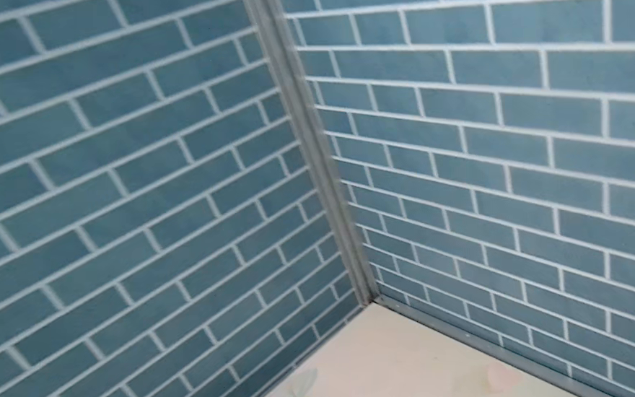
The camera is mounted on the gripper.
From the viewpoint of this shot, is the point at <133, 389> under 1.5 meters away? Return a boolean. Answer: True
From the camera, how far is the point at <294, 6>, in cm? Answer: Around 74.1 centimeters
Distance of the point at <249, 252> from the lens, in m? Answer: Around 0.823 meters
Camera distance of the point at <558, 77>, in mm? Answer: Around 446 millimeters
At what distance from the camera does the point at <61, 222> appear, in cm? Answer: Around 67.8 centimeters
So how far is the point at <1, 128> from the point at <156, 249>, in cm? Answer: Around 20.3 centimeters
